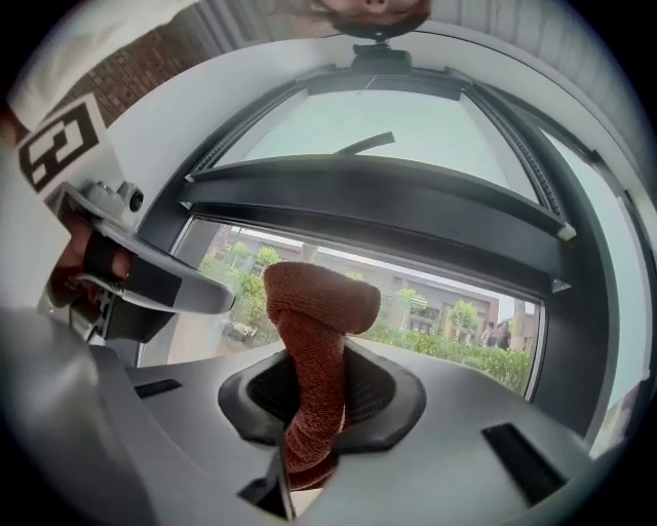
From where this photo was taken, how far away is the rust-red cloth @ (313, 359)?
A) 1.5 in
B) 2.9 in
B
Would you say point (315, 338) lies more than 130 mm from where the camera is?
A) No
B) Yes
A
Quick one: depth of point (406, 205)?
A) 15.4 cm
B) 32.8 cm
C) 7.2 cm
A
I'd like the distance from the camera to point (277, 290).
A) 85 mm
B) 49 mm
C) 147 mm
A
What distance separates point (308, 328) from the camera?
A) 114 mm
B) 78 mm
B
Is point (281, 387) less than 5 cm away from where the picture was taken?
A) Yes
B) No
B
